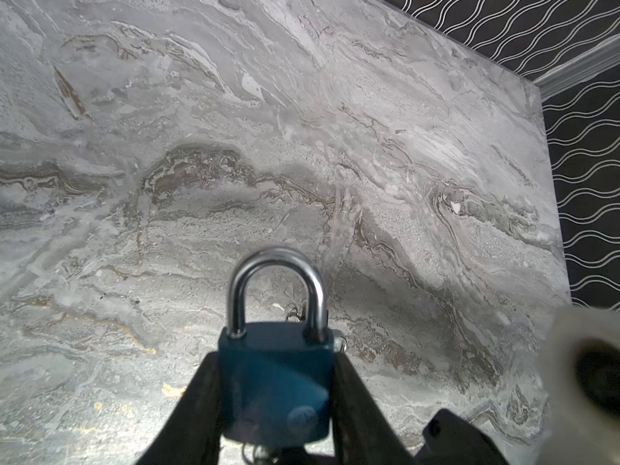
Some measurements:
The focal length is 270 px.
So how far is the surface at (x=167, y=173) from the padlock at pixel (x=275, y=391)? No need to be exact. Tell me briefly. They're about 0.24 m apart.
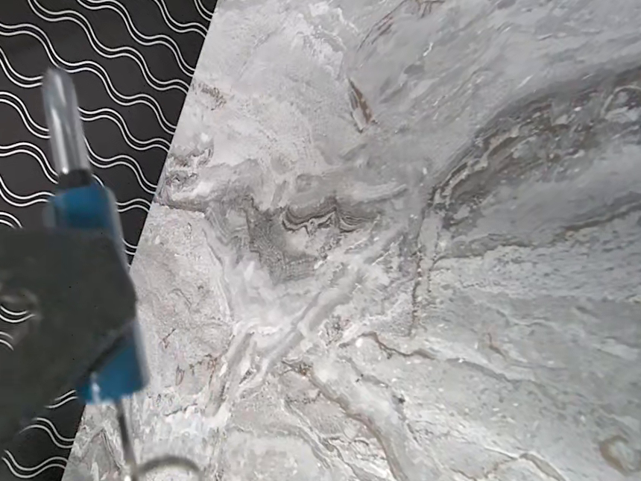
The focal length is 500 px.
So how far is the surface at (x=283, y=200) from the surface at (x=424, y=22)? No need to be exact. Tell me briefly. They're about 0.14 m apart.
